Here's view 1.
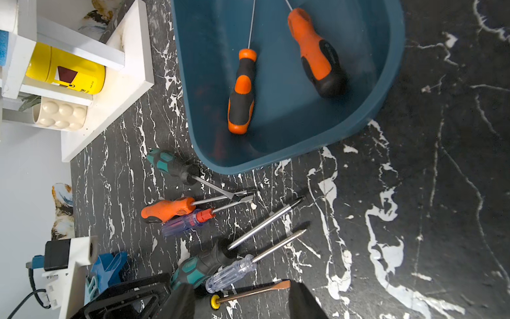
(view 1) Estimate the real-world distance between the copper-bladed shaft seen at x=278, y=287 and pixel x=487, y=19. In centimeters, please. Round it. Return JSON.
{"estimate_cm": 24}
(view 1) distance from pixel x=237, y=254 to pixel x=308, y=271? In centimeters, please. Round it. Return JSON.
{"estimate_cm": 8}
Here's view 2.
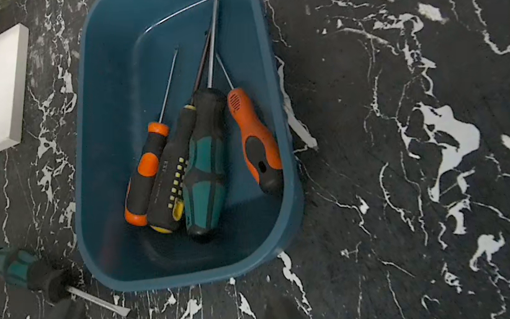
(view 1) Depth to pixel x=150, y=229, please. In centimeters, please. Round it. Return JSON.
{"estimate_cm": 35}
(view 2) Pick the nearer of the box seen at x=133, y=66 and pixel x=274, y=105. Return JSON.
{"estimate": "pixel x=274, y=105"}
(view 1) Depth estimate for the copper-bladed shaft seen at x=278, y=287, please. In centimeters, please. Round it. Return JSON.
{"estimate_cm": 21}
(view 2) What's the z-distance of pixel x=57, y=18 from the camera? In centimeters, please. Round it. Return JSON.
{"estimate_cm": 47}
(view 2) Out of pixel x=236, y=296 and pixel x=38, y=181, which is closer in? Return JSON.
{"estimate": "pixel x=236, y=296"}
